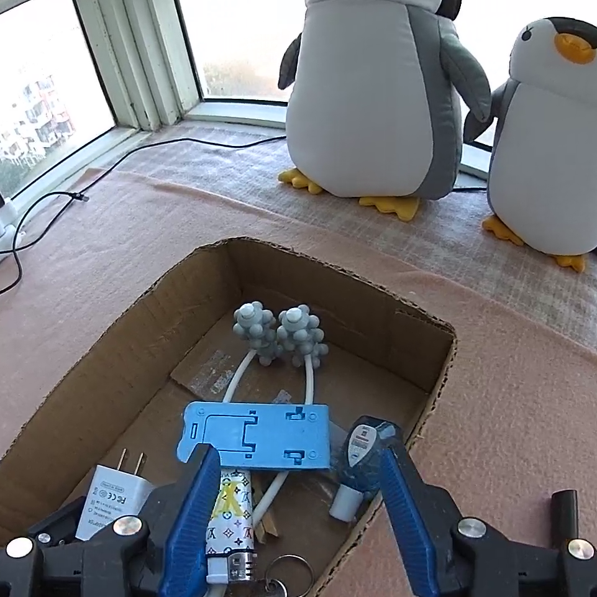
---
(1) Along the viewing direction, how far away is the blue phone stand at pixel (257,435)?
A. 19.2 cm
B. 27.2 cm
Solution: A.
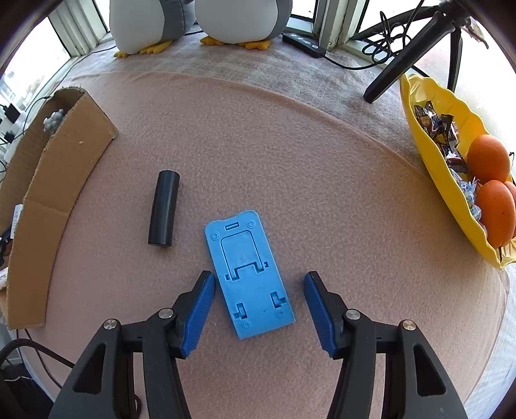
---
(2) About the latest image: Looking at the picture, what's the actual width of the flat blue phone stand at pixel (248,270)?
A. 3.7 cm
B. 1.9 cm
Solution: A.
